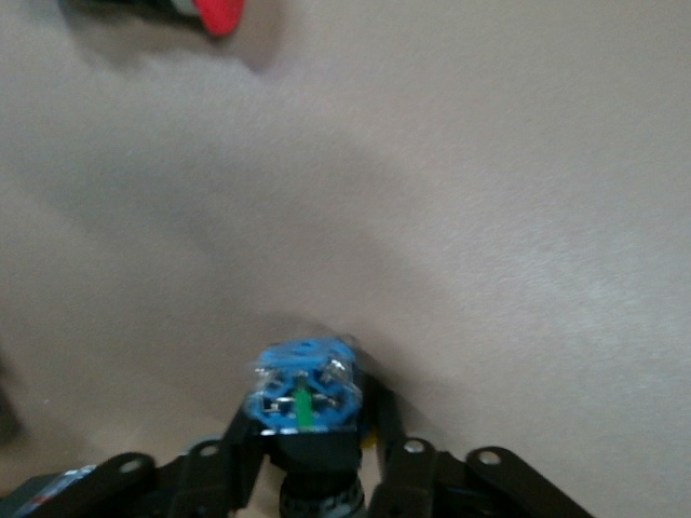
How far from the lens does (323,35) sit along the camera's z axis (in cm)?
14.6

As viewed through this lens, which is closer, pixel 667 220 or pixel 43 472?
pixel 667 220

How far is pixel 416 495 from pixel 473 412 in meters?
0.070

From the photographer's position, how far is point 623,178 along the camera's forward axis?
141mm

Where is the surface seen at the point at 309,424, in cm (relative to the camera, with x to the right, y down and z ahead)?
(-1.2, 5.0, 12.7)

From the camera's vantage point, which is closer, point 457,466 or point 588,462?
point 457,466

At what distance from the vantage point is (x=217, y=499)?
3.50 inches

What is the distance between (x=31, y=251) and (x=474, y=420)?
0.592ft

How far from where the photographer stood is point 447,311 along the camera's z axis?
5.87 inches

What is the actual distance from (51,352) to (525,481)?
0.173 meters

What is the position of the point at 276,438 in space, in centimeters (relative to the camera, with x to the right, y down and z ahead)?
(-2.2, 5.5, 12.7)

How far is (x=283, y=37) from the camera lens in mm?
147

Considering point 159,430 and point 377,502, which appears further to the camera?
point 159,430

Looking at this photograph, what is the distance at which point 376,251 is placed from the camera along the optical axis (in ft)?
0.491

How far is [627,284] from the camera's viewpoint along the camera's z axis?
0.143m

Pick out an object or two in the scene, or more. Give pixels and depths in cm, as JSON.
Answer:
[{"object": "blue-based button", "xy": [305, 387], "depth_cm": 12.7}]

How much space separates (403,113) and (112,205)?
11.3cm

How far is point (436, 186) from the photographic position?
14.6 cm
